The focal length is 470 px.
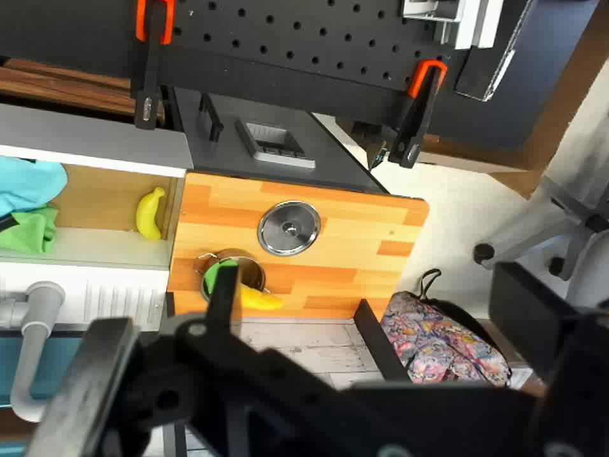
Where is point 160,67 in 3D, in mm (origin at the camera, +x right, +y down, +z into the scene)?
(-135, -151, 433)

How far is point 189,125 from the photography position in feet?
2.661

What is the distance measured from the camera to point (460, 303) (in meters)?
1.849

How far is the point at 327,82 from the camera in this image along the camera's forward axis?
483 mm

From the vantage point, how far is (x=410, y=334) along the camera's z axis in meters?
1.519

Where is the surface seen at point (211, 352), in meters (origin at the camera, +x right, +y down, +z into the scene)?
(-0.021, 0.028, 0.103)

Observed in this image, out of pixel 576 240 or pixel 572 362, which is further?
pixel 576 240

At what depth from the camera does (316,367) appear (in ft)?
2.309

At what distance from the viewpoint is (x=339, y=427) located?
74 mm

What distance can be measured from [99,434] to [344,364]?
67.9 centimetres

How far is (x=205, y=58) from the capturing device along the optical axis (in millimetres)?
440

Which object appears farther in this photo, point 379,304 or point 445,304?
point 445,304

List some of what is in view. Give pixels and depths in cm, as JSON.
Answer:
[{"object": "tap", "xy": [32, 361], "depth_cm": 53.4}]

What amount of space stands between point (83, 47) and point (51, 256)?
1.086 feet

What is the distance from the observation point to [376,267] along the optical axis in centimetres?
79.1

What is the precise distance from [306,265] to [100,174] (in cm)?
33.9

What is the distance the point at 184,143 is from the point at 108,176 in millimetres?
121
